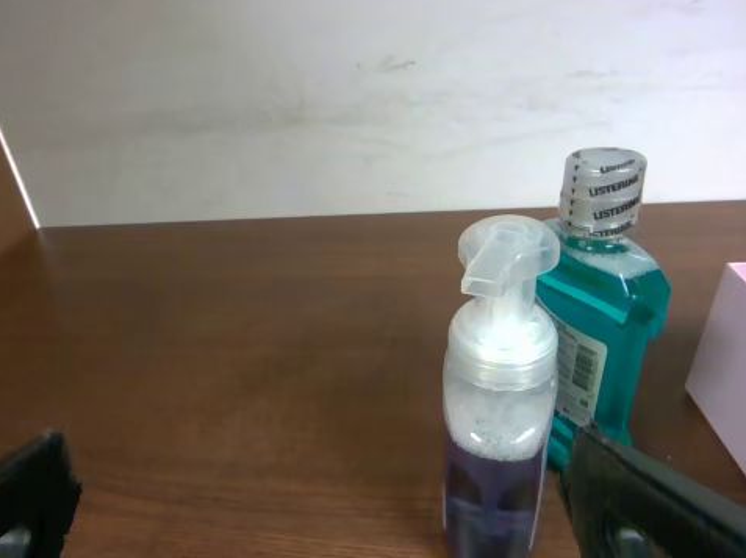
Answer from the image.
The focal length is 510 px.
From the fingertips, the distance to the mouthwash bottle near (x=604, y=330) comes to 7.1 in.
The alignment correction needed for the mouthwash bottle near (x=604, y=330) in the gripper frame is 4.9 in to the right and 1.9 in down.
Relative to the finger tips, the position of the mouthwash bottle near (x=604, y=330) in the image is higher.
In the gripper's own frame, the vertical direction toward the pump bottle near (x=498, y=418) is down.
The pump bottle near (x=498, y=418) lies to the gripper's right.
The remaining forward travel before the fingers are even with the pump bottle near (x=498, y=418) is 3.2 in.
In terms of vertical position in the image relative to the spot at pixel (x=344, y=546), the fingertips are further up.
